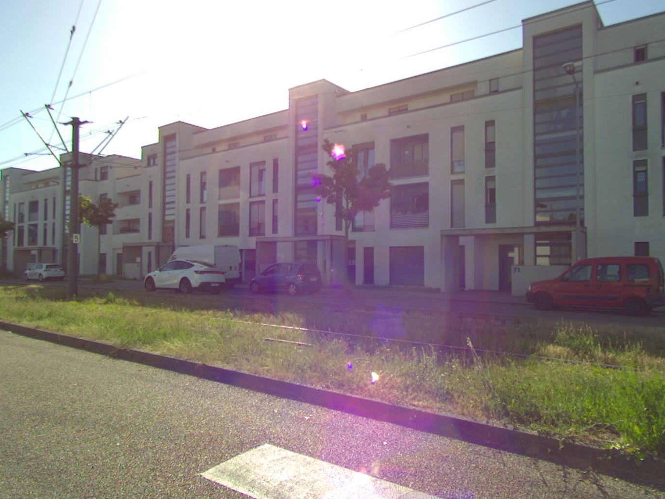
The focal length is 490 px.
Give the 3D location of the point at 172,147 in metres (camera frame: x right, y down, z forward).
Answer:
(-14.43, -8.98, 43.62)

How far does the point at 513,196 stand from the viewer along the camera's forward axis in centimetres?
2423

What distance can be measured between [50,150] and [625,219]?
24.3 m

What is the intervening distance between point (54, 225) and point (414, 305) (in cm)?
5068

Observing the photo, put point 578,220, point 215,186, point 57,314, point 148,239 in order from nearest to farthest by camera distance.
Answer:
point 57,314, point 578,220, point 215,186, point 148,239

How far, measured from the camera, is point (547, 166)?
26.1 metres

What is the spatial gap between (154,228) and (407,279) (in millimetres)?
25487

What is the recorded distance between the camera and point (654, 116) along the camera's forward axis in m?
20.8

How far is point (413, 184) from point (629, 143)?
35.8ft

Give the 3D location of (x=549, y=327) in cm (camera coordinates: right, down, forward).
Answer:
(457, 160, 1036)

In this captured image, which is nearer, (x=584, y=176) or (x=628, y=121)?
(x=628, y=121)

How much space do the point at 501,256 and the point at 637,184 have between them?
7.01 meters

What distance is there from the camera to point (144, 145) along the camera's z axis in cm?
4638

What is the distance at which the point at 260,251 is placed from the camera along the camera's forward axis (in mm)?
30646

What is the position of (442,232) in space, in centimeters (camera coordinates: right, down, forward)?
(597, -88, 2645)

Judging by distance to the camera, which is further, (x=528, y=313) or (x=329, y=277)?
(x=329, y=277)

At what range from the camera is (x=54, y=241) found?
2118 inches

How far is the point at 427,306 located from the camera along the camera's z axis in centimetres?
1582

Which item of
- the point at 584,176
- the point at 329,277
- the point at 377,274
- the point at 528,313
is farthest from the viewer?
the point at 329,277

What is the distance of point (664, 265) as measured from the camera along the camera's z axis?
14.7 m

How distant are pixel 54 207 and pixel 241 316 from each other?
5087cm

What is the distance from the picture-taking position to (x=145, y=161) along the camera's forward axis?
46.6 meters

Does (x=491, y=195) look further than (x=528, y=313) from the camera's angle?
Yes
